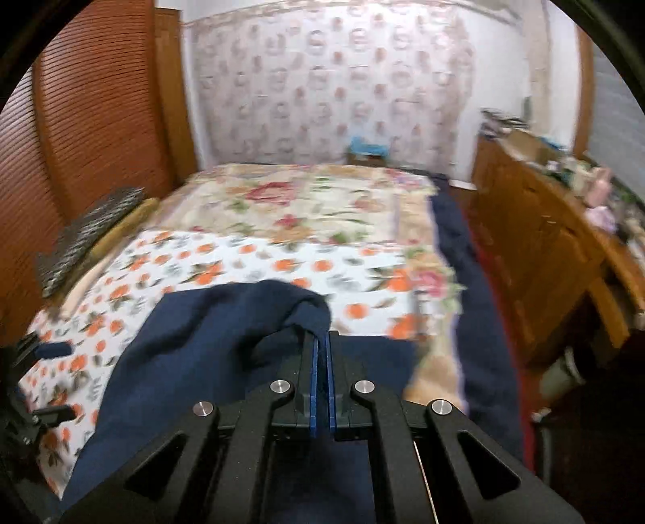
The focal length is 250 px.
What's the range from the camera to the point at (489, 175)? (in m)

1.388 meters

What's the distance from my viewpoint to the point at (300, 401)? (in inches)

2.9 inches

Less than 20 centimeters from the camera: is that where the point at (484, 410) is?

No

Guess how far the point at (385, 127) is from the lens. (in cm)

165.2 centimeters

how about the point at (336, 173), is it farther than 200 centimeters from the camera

No

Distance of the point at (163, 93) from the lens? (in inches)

35.9 inches

